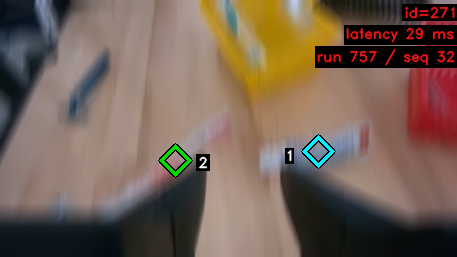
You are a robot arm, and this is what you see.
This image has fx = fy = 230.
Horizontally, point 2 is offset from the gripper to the left.
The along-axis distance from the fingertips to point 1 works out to 9.1 cm.
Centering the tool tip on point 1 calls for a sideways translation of 7.1 cm to the right.
